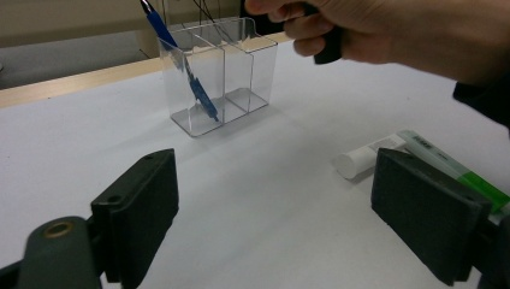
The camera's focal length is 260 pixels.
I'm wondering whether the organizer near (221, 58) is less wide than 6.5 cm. no
